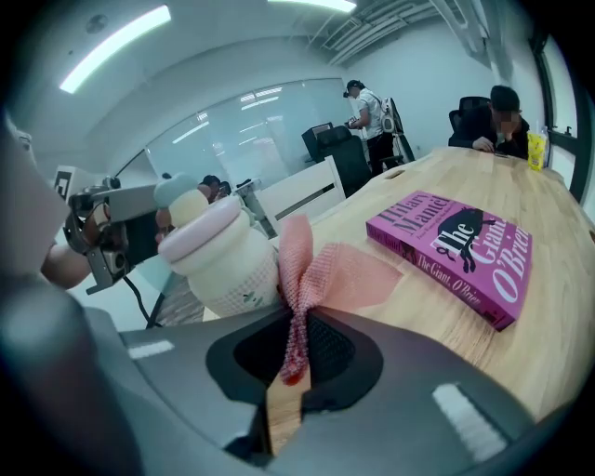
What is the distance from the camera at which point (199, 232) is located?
0.214 feet

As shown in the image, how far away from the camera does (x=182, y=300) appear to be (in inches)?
58.01

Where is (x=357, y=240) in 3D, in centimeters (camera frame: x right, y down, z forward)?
(10.6, 0.9, 24.8)

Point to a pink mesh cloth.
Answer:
[327, 273]

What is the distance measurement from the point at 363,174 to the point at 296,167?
1.836 metres

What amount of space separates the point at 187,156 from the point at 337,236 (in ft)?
9.457

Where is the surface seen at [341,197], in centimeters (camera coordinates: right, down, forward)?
(19.3, -17.6, 62.1)

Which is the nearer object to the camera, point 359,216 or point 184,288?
point 359,216

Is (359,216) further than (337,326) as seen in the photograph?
Yes

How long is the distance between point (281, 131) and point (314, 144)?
82.7 cm

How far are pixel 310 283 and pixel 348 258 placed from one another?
0.110 ft

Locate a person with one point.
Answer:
(502,116)

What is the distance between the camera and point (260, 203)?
18.28 inches

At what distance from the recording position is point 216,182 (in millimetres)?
1538

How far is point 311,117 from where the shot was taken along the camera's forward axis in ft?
7.942

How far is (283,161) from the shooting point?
2.556 meters

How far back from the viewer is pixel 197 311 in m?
1.223

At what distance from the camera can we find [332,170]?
0.558 m

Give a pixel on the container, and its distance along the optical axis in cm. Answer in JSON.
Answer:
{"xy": [220, 253], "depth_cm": 7.3}
